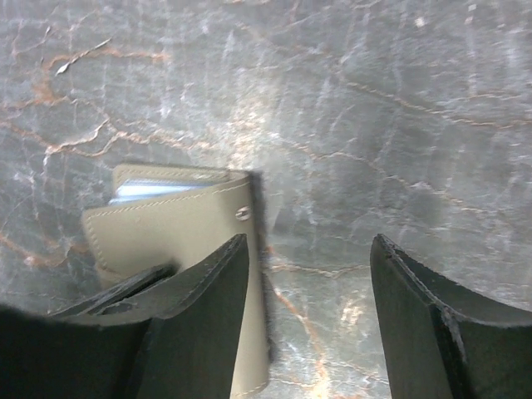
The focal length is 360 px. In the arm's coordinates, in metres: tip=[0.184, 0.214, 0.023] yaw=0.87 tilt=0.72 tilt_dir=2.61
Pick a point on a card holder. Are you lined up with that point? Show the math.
Card holder: pixel (166, 229)
Where the gripper would land if lowered straight down: (316, 228)
Error right in the image ≈ -0.072 m
Error up in the image ≈ 0.000 m
Image right, in the arm's axes = (cos(yaw), sin(yaw)) = (cos(0.87), sin(0.87)) = (0.645, 0.764)
Image up, in the arm's axes = (-sin(yaw), cos(yaw)) = (-0.764, 0.645)
Move = error right · image right + error up · image up = -0.072 · (0.645, 0.764) + 0.000 · (-0.764, 0.645) = (-0.046, -0.055) m
Goal = tip + move = (0.184, 0.214) + (-0.046, -0.055) = (0.138, 0.159) m
Distance to move = √((-0.046)² + (-0.055)²) = 0.072 m
Lined up (within 0.02 m)? 0.072 ≥ 0.02, so no
